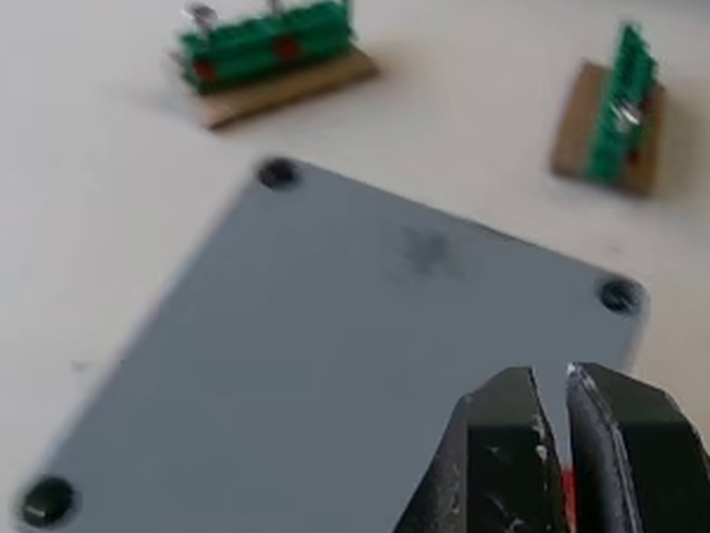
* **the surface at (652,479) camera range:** 0.069 m.
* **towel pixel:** Towel not found.
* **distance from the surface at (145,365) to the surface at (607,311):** 0.073 m.
